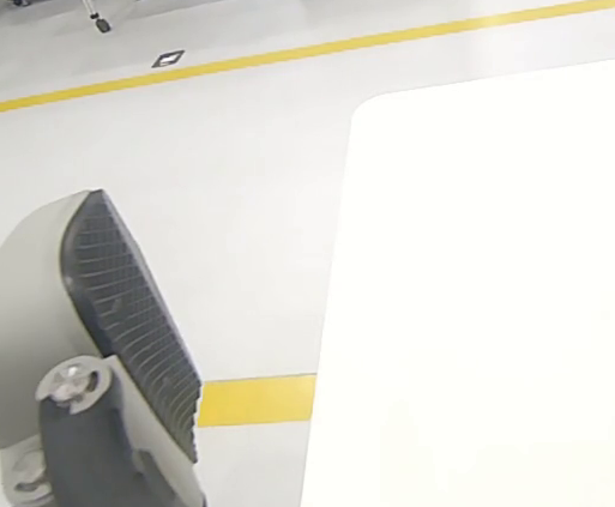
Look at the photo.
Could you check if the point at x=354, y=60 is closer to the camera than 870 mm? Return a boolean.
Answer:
False
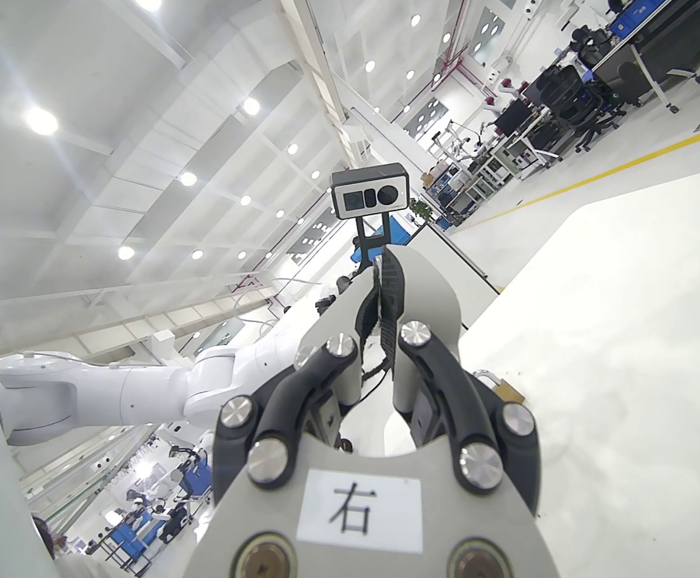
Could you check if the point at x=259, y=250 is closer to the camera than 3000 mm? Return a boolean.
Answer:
False
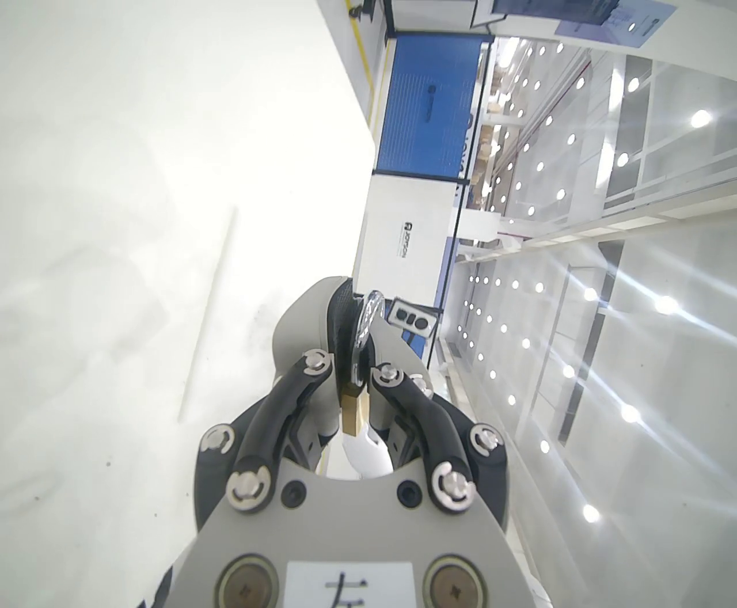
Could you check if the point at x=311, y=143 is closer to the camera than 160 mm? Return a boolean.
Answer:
False
